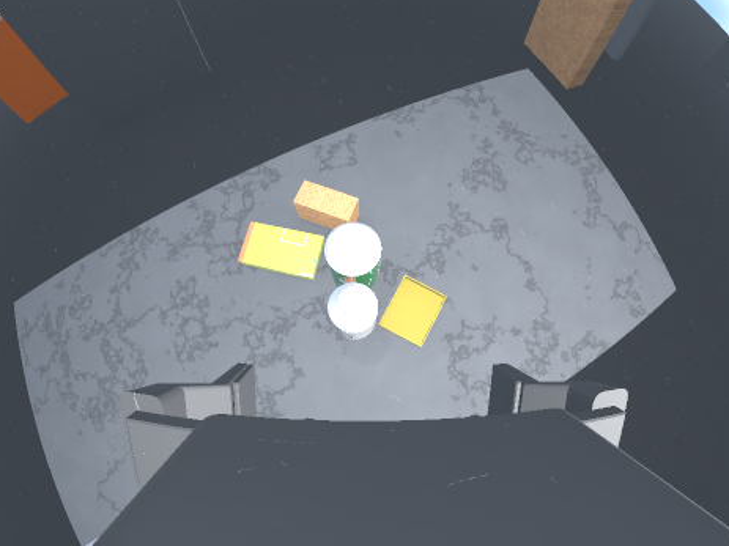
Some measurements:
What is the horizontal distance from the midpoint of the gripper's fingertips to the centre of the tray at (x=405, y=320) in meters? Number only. 0.125
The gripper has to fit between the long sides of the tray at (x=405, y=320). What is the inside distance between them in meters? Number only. 0.069
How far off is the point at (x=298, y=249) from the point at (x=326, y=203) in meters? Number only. 0.086
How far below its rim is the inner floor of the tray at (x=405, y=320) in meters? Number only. 0.010
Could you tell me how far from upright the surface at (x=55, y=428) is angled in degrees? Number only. 90
